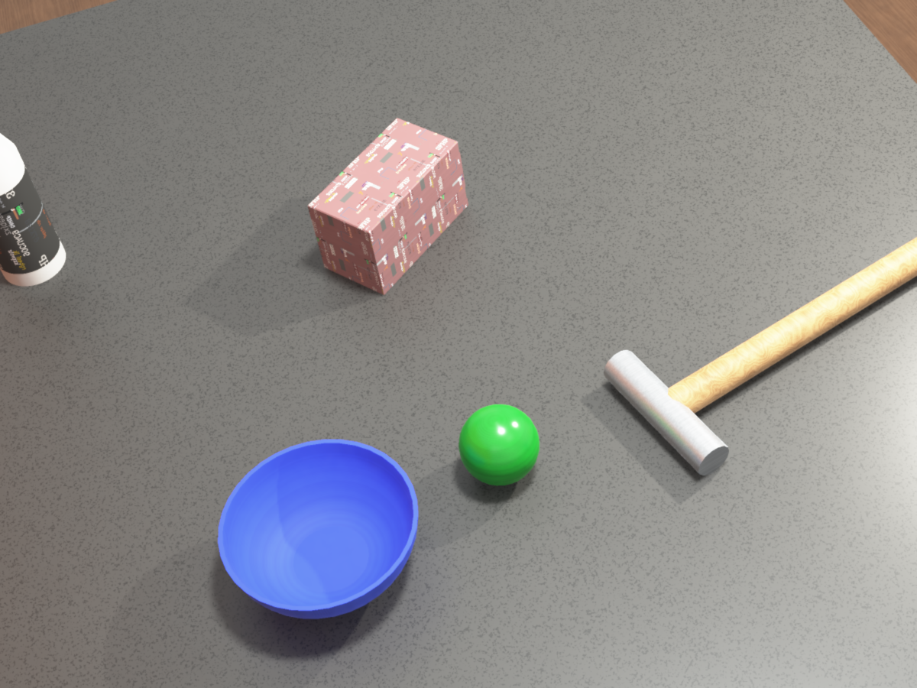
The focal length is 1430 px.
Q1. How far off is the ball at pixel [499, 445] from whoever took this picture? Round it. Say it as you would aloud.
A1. Ninety-eight centimetres

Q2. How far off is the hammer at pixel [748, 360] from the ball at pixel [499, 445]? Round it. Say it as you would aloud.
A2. Twenty centimetres

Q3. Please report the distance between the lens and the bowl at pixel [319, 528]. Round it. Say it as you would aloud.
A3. One hundred one centimetres

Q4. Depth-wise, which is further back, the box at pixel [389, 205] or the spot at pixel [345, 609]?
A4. The box at pixel [389, 205]

